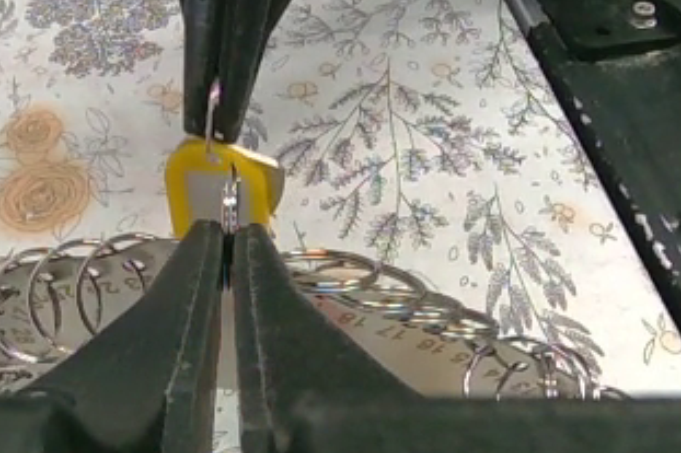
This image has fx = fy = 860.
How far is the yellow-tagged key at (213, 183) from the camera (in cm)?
18.1
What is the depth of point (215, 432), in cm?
11.6
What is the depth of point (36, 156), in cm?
39.0
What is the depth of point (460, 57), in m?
0.410
